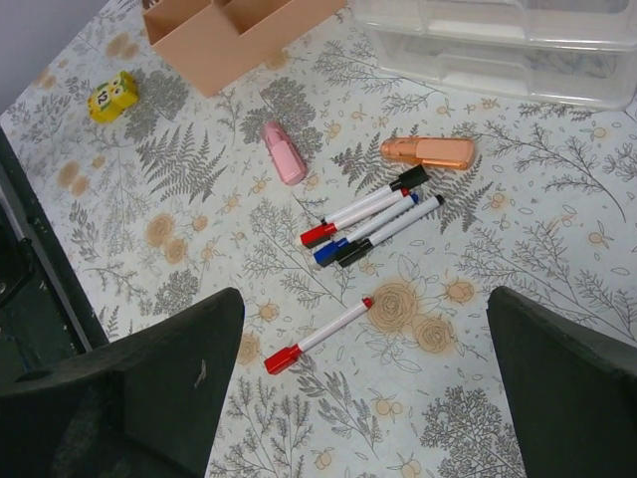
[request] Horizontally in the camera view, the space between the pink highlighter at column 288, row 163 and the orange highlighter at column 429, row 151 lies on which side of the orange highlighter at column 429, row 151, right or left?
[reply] Left
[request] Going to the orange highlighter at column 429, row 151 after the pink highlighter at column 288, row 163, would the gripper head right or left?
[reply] Right
